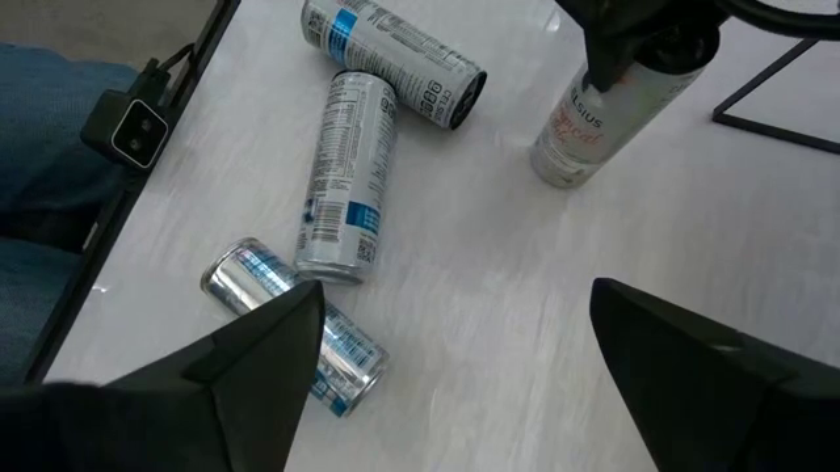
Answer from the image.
- the drink can located at (345, 194) lateral displacement (centimeters): 6.0 to the left
